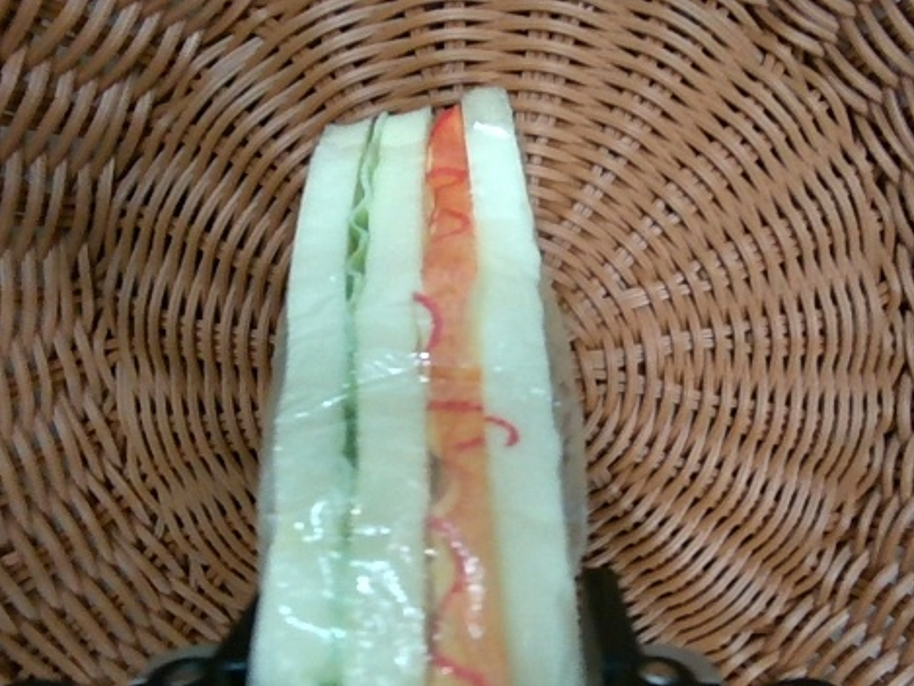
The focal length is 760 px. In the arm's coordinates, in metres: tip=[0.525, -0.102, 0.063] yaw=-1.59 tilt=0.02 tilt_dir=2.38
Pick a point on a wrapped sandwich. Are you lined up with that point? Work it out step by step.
Wrapped sandwich: pixel (423, 529)
Spot straight below the gripper: (450, 604)
Gap right in the image: about -0.002 m
Gap up in the image: about 0.031 m
Image right, in the arm's axes = (cos(yaw), sin(yaw)) = (cos(-1.59), sin(-1.59)) = (-0.019, -1.000)
Image up, in the arm's axes = (-sin(yaw), cos(yaw)) = (1.000, -0.019)
Move = gap right * image right + gap up * image up = -0.002 * (-0.019, -1.000) + 0.031 * (1.000, -0.019) = (0.031, 0.001) m
Target = tip + move = (0.525, -0.102) + (0.031, 0.001) = (0.556, -0.101) m
Length of the move = sqrt(0.031^2 + 0.001^2) = 0.031 m
Lined up (within 0.02 m)? 0.031 >= 0.02, so no
